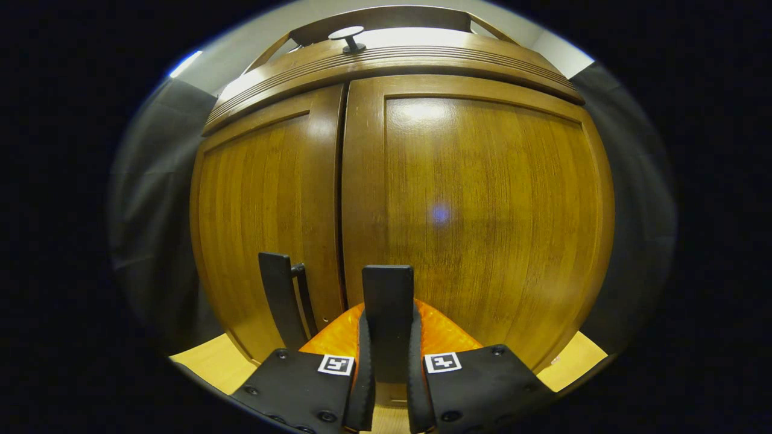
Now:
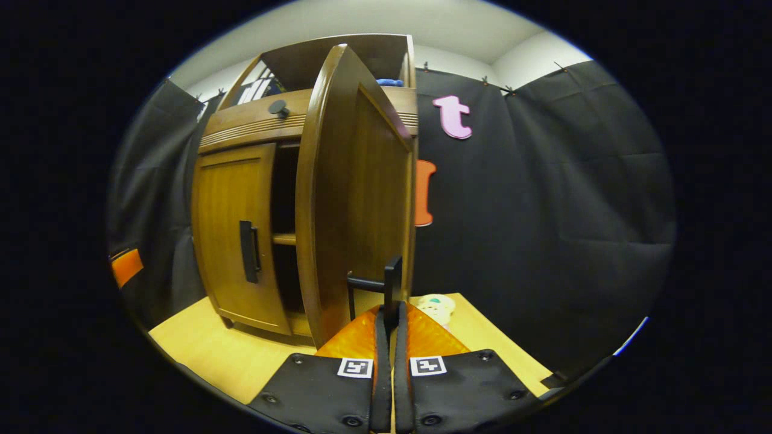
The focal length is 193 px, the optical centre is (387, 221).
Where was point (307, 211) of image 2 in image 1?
moved
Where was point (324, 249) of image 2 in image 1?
moved
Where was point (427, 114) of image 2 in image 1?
hidden
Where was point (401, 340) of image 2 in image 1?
on the gripper
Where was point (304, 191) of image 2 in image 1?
moved
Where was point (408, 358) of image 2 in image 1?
on the gripper
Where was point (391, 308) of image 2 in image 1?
on the gripper
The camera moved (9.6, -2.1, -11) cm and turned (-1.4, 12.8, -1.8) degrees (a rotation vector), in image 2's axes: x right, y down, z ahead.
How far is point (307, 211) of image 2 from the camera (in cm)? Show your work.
In image 1: it moved, so can't triangulate
Estimated depth ≈ 11.0 cm
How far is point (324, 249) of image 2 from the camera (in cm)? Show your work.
In image 1: it moved, so can't triangulate
Estimated depth ≈ 12.2 cm
